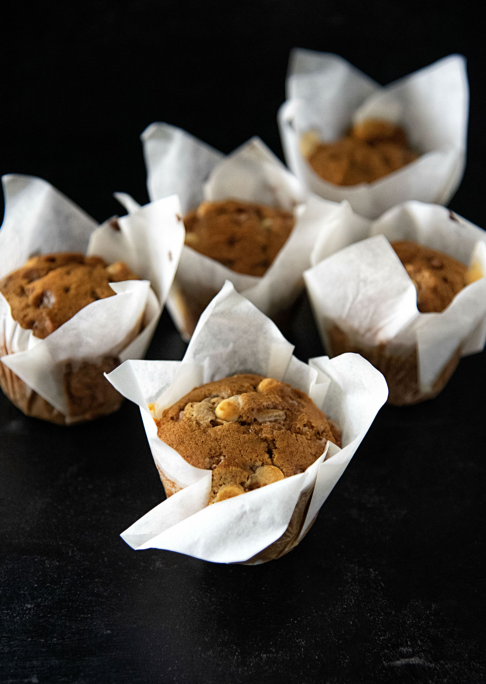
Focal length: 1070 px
> What is the length of the foreground muffin at 247,431 at its widest or tallest, whichever is longer? Say it as you would aloud.
seven centimetres
> Is the width of the muffin in white wrapper at 269,503 above 22 centimetres?
no
> Please give distance of the muffin in white wrapper at 269,503 from the foreground muffin at 247,431. Say it as you would aloud.
four centimetres
